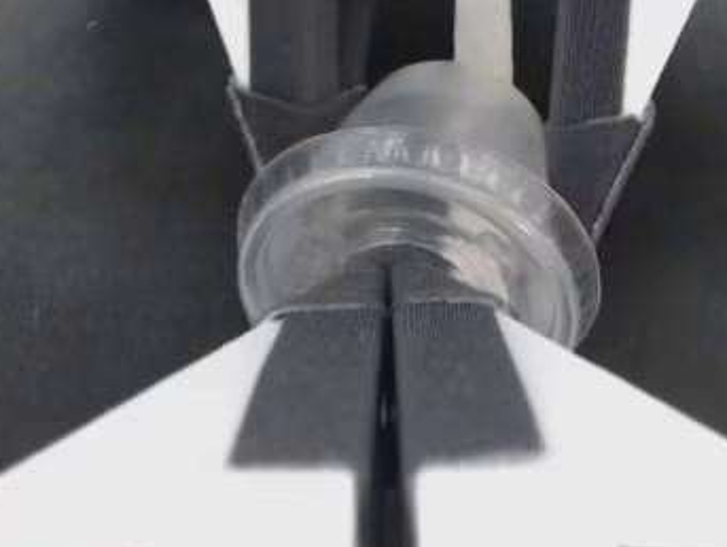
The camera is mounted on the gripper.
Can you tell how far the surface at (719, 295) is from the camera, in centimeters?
18.9cm

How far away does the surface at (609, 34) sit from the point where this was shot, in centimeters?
14.8cm

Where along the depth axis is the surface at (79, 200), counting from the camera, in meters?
0.195m

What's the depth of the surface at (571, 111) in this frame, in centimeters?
15.5cm

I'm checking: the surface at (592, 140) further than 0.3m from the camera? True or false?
false

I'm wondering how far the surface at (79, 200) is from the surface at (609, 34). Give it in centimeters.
8.4cm

